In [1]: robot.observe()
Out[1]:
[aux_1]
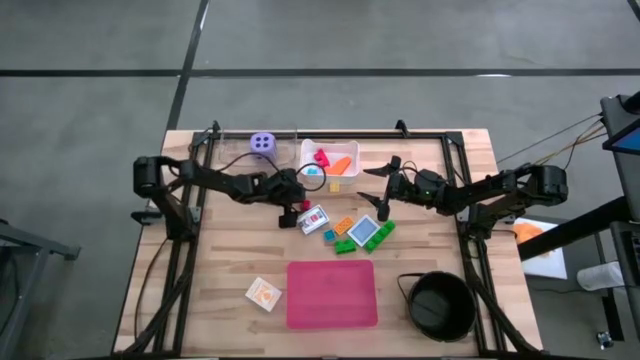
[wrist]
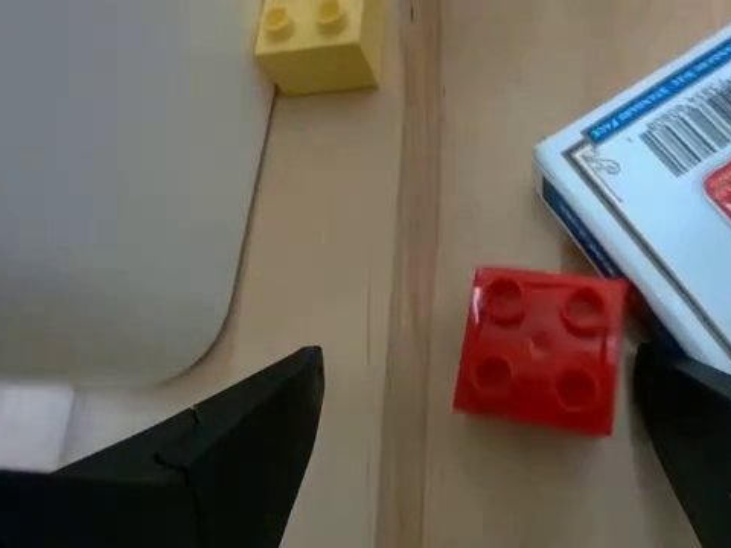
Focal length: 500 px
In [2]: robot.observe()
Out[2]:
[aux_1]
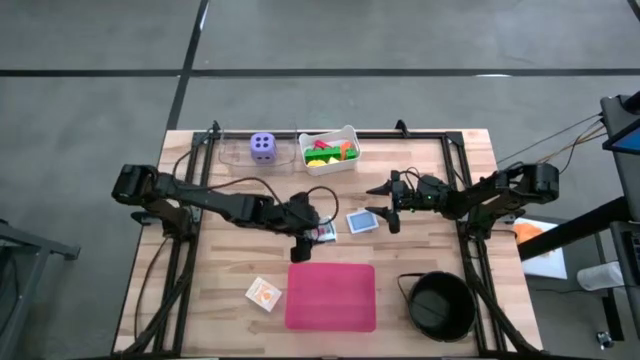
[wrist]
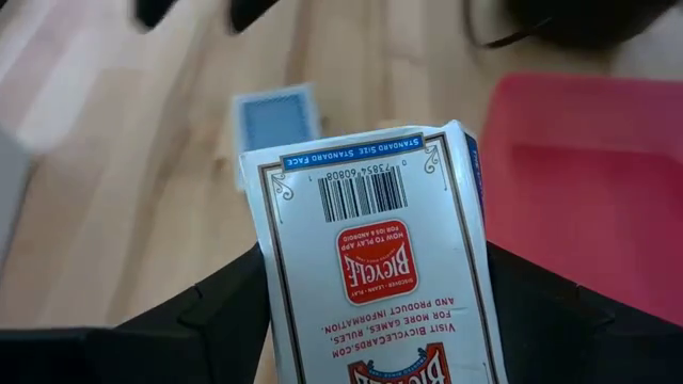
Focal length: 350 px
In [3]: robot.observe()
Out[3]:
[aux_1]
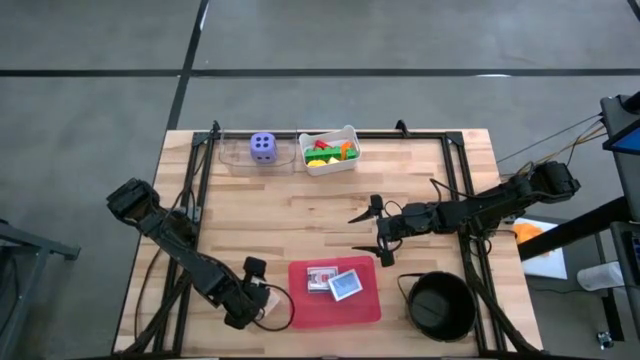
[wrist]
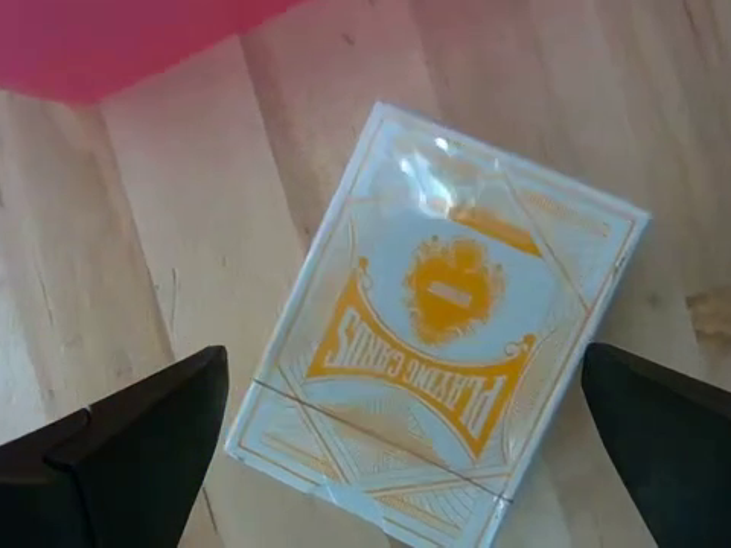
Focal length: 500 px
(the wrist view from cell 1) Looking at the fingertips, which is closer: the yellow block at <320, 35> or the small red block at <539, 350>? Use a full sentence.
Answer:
From the fingertips, the nearer of the yellow block at <320, 35> and the small red block at <539, 350> is the small red block.
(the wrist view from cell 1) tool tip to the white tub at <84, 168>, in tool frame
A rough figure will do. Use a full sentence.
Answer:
Getting the fingertips onto the white tub at <84, 168> requires moving 8 centimetres left, 4 centimetres up and 0 centimetres back.
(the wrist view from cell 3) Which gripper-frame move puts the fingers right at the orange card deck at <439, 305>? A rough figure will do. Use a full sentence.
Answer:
Along the gripper's own axes, the orange card deck at <439, 305> is offset from the fingertips by 1 centimetre right, 1 centimetre up and 1 centimetre forward.
